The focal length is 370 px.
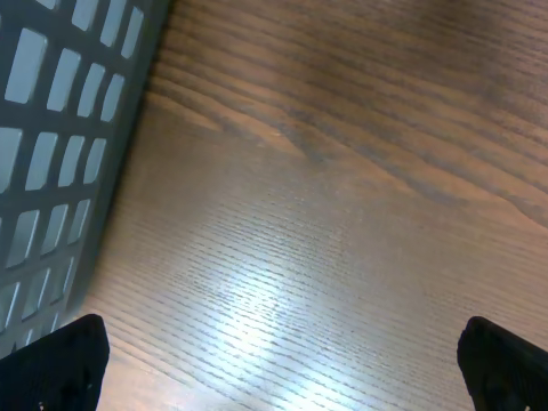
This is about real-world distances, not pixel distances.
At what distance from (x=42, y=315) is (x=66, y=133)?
10.9 centimetres

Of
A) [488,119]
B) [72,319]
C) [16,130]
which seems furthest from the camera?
[72,319]

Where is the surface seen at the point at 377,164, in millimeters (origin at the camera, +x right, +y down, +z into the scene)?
(67, -26, 240)

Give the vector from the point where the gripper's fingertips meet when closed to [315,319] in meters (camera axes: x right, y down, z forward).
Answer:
(0.028, 0.044, 0.158)

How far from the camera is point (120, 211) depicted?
0.268 m

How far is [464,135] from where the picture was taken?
0.757 feet

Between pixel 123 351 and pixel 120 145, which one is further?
pixel 123 351

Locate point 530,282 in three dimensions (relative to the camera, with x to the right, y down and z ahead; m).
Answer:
(0.163, 0.049, 0.231)

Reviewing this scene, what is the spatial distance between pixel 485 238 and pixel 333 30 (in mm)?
165

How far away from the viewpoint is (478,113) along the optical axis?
8.99 inches

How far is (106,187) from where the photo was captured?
24.3cm

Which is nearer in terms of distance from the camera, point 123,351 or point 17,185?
point 17,185

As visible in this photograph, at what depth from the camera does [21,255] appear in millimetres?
172

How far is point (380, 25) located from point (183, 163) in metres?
0.158

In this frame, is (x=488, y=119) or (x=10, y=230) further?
(x=488, y=119)

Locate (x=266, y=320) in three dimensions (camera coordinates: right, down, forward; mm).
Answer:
(-5, 80, 259)

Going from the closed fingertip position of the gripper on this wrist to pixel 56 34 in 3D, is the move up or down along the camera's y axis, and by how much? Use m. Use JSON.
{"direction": "up", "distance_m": 0.100}

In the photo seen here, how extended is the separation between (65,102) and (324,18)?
0.163 m

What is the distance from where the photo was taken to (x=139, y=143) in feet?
0.860

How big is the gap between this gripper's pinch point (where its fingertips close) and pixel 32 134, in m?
0.128

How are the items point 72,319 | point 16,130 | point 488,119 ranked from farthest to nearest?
point 72,319 > point 488,119 > point 16,130

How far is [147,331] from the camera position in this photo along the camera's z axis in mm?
272

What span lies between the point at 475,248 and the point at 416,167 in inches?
2.54

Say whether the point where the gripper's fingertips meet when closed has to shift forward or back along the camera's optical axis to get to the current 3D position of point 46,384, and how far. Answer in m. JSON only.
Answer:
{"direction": "back", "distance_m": 0.018}

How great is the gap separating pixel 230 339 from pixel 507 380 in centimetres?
21.2

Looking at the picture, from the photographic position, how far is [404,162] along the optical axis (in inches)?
9.34

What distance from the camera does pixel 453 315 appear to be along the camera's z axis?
0.787 ft
